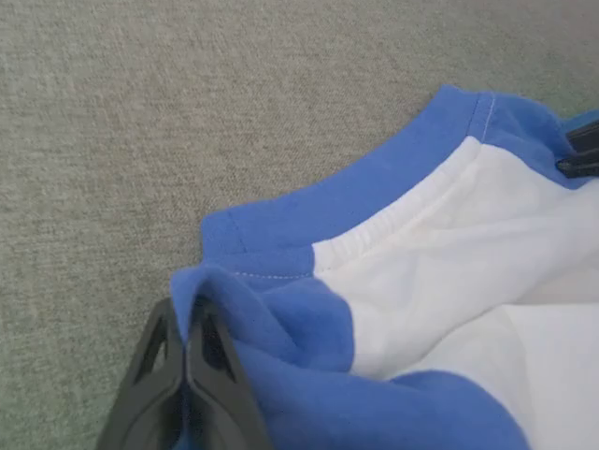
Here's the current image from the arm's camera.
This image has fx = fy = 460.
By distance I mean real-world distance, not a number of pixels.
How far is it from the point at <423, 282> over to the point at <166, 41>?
around 12.1 cm
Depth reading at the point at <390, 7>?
around 25.7 cm
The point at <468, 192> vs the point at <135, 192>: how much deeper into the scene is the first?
around 5.8 cm
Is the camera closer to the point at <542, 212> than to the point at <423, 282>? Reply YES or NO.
NO
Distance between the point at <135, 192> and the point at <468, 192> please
around 12.2 cm
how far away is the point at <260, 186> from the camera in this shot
around 14.9 cm
